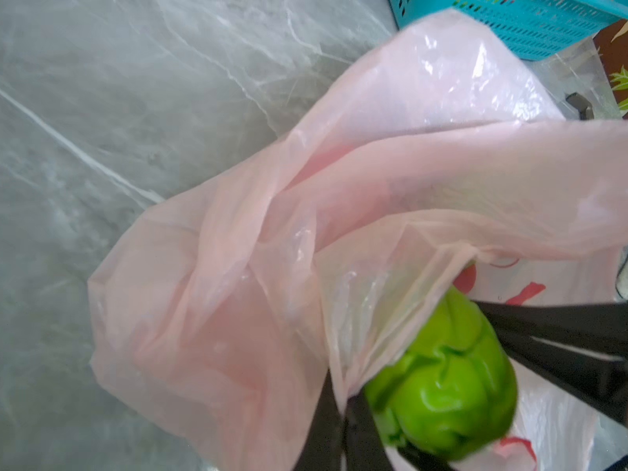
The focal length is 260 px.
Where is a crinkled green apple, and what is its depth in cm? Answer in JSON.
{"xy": [446, 379], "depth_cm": 8.6}
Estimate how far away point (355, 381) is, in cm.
7.8
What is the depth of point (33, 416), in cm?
13.0
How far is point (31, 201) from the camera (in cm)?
14.9
